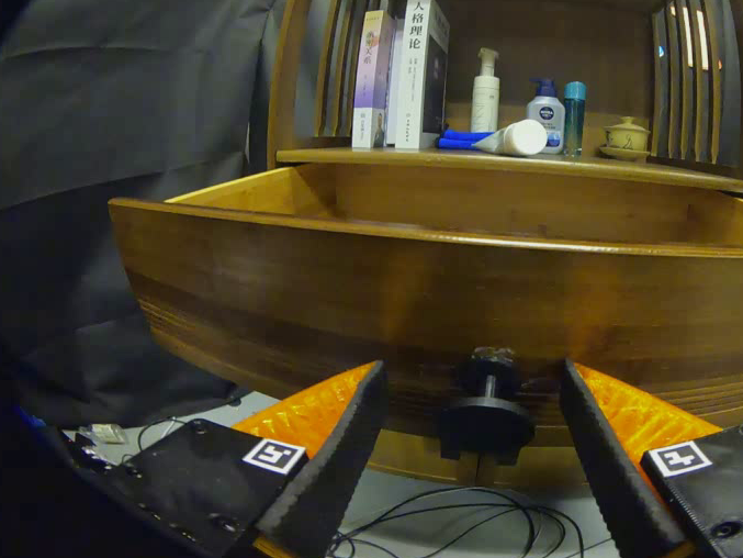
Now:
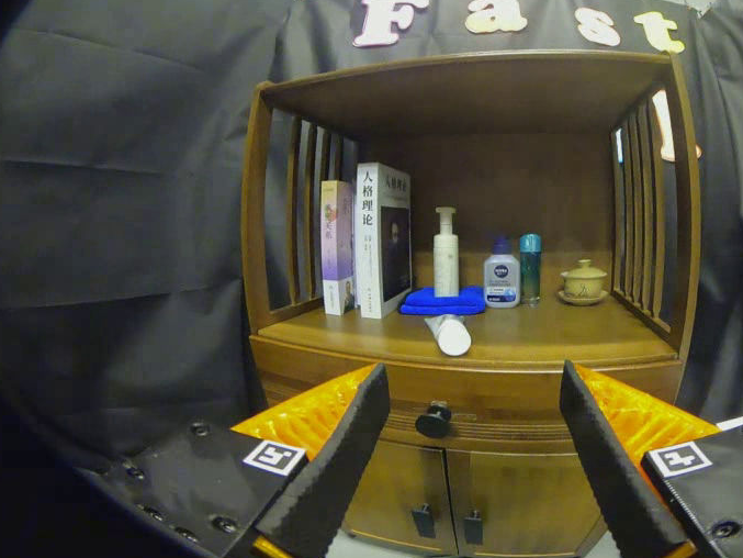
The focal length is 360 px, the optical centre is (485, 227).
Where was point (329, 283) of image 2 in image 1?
[362, 112]
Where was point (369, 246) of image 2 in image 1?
[414, 69]
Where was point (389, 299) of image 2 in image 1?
[426, 132]
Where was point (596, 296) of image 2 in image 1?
[641, 150]
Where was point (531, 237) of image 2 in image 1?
[577, 85]
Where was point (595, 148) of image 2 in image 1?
[636, 25]
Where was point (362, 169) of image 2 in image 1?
[413, 0]
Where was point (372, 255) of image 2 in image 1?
[416, 79]
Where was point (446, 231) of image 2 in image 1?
[487, 73]
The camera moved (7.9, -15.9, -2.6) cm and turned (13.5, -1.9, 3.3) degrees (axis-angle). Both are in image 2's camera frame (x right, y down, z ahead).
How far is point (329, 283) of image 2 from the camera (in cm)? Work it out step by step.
Match in image 1: (362, 112)
Lens distortion: too large to triangulate
Depth ≈ 52.0 cm
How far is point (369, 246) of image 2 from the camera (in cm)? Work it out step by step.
Match in image 1: (414, 69)
Lens distortion: too large to triangulate
Depth ≈ 51.9 cm
